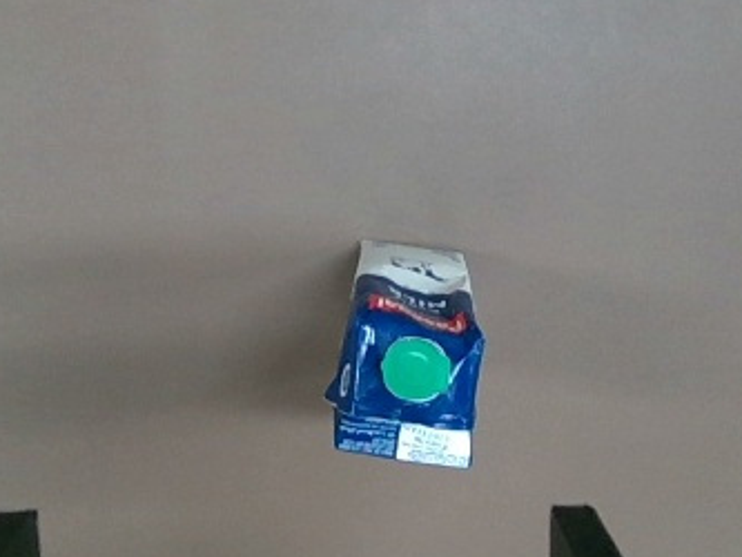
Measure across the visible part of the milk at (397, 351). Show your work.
Physical span ≈ 7.0 cm
Edges: (345, 346), (480, 361)
Span in pixels = √((480 − 345)² + (361 − 346)²) = 136 px
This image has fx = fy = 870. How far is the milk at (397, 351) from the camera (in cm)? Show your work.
Depth = focal length × physical span ÷ span in pixels = 870 × 7.0 ÷ 136 = 44.8 cm
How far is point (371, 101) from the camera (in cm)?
62.3
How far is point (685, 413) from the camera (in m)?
0.65
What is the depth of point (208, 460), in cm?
65.8
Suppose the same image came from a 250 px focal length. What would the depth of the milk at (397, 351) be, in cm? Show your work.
Depth = focal length × physical span ÷ span in pixels = 250 × 7.0 ÷ 136 = 12.9 cm
